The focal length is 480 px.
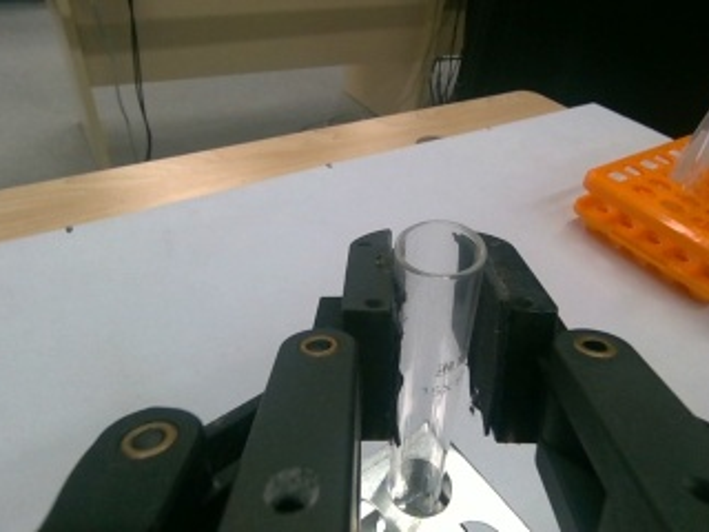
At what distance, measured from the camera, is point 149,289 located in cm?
28.6

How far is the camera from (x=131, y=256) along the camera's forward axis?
0.31 meters

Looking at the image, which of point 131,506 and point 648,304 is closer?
point 131,506

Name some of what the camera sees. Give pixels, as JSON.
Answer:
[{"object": "clear tube", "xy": [437, 333]}]

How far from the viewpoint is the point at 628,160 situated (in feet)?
1.20

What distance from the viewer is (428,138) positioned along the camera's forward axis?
0.52m

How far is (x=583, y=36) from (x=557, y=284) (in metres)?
1.20

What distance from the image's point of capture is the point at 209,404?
23.1 centimetres

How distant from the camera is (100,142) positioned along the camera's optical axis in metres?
1.45

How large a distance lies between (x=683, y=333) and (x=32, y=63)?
2869mm

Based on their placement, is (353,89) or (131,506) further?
(353,89)

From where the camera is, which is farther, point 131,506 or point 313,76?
point 313,76

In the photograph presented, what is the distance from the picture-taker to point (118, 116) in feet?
4.69

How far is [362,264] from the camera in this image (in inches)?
3.69

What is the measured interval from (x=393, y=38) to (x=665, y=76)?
94.5cm

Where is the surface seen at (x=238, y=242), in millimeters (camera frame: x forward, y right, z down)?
(325, -77, -16)

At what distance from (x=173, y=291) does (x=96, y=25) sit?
127.6 centimetres

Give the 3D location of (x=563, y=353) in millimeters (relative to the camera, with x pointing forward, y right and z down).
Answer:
(70, 31, 13)
